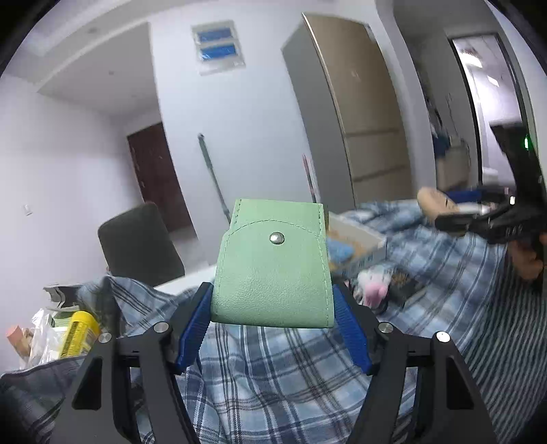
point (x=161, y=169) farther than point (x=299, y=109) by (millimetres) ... 2099
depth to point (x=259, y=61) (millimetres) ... 1171
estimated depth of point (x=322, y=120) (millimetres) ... 1133
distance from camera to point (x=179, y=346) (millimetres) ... 64
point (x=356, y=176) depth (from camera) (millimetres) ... 1079
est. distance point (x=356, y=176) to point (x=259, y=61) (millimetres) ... 1101
